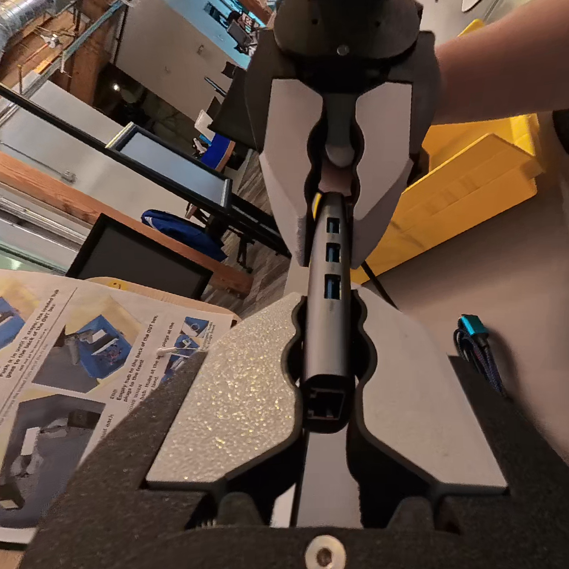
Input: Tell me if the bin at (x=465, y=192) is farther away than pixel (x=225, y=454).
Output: yes
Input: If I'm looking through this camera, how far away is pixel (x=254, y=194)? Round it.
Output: 525 cm
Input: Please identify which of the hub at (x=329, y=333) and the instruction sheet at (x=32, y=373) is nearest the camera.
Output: the hub
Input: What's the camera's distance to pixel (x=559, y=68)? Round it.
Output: 24 cm
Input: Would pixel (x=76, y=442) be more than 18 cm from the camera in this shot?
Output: yes
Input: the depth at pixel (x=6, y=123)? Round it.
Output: 494 cm
